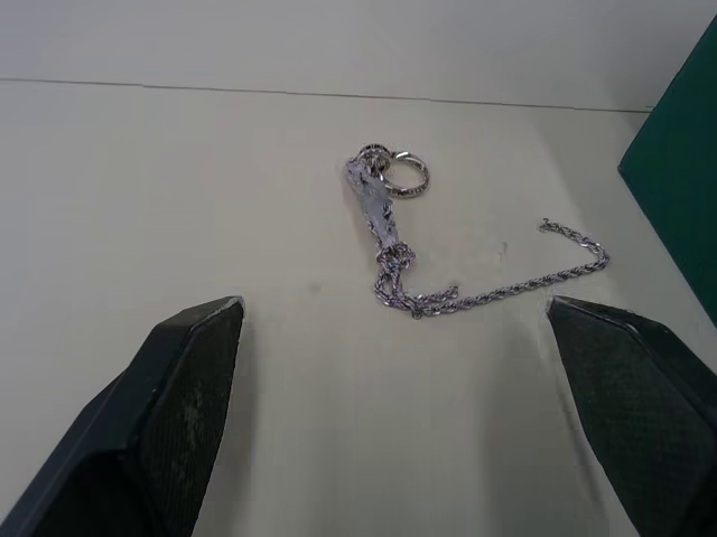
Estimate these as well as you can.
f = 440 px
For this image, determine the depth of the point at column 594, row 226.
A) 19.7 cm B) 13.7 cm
B
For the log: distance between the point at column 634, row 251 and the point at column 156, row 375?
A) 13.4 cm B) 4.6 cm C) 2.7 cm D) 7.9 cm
A
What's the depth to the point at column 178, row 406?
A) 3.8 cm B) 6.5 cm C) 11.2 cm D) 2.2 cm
B
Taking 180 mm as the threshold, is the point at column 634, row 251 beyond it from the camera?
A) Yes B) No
B
